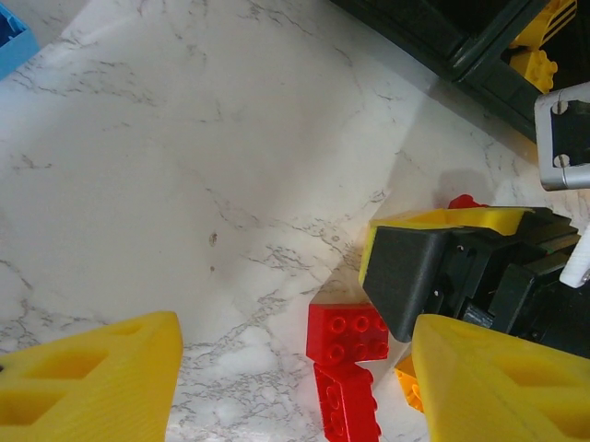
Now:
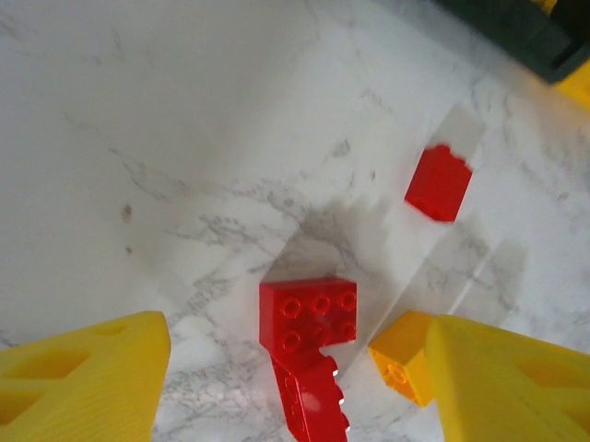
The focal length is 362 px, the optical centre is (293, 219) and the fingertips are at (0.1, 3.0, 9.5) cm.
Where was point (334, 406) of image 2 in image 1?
[370, 414]
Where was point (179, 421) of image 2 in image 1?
[237, 417]
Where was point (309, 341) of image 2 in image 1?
[350, 354]
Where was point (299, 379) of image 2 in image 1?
[343, 386]
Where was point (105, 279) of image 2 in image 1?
[193, 291]
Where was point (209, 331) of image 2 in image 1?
[267, 341]
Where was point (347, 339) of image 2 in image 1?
[379, 357]
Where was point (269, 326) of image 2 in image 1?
[316, 340]
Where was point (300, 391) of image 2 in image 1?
[344, 396]
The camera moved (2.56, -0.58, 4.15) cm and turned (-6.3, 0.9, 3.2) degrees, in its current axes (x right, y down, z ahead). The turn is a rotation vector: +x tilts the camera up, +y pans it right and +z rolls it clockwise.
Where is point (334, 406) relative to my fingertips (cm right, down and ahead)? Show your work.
In image 1: (370, 414)
Lens distortion: small
With the camera's turn undone = (370, 414) rotated by (6.3, -0.9, -3.2) degrees = (370, 361)
Parallax in y = 361 − 406 = -45 px
Pixels from centre = 361 − 219 = 142 px
Depth = (focal length × move down − pixels from centre × move ahead) ÷ parallax = (362 × (-0.58) − 142 × 4.15) ÷ (-45) = (-209.96 − 589.3) ÷ (-45) = -799.26 ÷ (-45) = 17.8 cm
Right of the camera = (x − centre x) × depth ÷ focal length = (334 − 293) × 17.8 ÷ 362 = 2.0 cm
Down from the camera = (y − centre y) × depth ÷ focal length = (406 − 219) × 17.8 ÷ 362 = 9.2 cm
From the fingertips = (right, down, depth) − fingertips = (2.0, 9.2, 17.8) − (0.1, 3.0, 9.5) = (1.9, 6.2, 8.3) cm
Between the fingers? no
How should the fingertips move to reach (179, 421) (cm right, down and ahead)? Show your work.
In image 1: (237, 417)
Lens distortion: small
With the camera's turn undone = (237, 417) rotated by (6.3, -0.9, -3.2) degrees = (244, 371)
Parallax in x = 244 − 179 = 65 px
Pixels from centre = 244 − 293 = -49 px
Depth = (focal length × move right − pixels from centre × move ahead) ÷ parallax = (362 × 2.56 − (-49) × 4.15) ÷ 65 = (926.72 − (-203.35)) ÷ 65 = 1130.07 ÷ 65 = 17.4 cm
Right of the camera ≈ -5.6 cm
Down from the camera ≈ 9.8 cm
From the fingertips = (right, down, depth) − fingertips = (-5.6, 9.8, 17.4) − (0.1, 3.0, 9.5) = (-5.7, 6.8, 7.9) cm
Between the fingers? no
